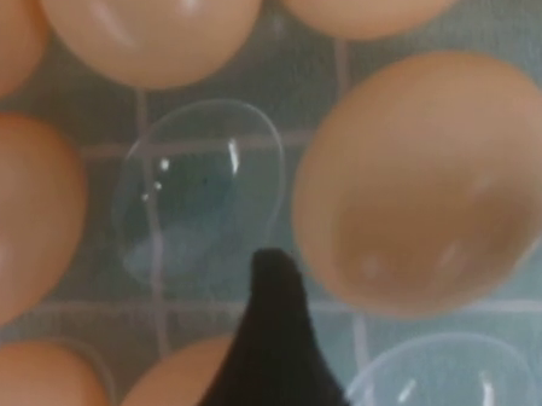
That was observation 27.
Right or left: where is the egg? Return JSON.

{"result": "right"}

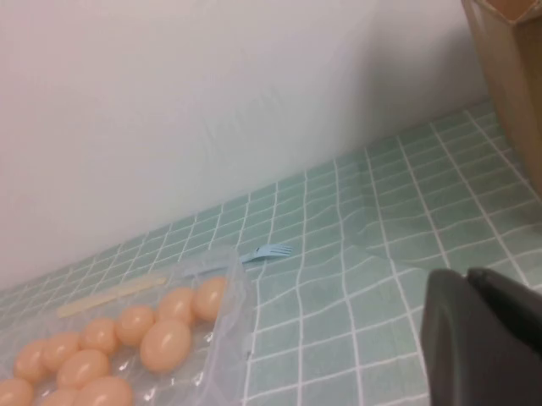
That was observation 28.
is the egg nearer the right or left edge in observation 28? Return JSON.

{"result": "left"}

